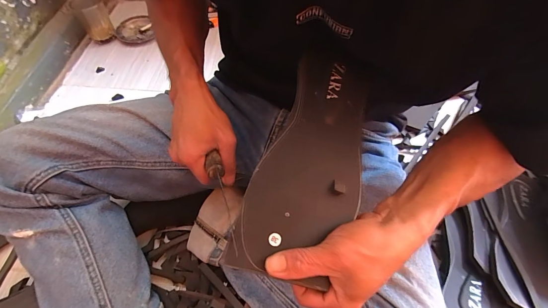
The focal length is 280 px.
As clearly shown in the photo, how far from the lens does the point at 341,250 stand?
0.219m

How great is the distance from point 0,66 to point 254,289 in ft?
2.245

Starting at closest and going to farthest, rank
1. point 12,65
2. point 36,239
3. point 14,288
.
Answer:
point 36,239, point 14,288, point 12,65

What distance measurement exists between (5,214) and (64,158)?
0.087 m

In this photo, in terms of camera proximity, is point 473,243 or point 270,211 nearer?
point 270,211

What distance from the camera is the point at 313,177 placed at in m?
0.268

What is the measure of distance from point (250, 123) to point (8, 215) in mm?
311

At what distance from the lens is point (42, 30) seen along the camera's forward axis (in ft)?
2.162

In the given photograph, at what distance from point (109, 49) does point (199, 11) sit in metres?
0.480

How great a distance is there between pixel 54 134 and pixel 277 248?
0.998 ft

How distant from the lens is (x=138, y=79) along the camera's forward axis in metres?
0.665

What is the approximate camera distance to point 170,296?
399mm

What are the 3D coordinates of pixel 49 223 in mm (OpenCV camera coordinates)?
(-264, 81, 328)

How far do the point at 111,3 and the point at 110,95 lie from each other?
37.3 centimetres

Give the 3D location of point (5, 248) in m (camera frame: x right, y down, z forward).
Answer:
(-0.431, 0.152, 0.448)

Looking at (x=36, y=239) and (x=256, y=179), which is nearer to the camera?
(x=256, y=179)

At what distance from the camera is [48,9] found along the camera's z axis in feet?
2.246

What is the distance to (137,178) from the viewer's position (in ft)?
1.274

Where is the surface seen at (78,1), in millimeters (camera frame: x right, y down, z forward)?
(-461, -359, 660)

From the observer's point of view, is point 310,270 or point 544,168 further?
point 544,168

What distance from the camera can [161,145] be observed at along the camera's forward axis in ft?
1.276

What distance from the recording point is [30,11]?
0.638 metres

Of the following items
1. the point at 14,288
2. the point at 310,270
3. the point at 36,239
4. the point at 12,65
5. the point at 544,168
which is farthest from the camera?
the point at 12,65
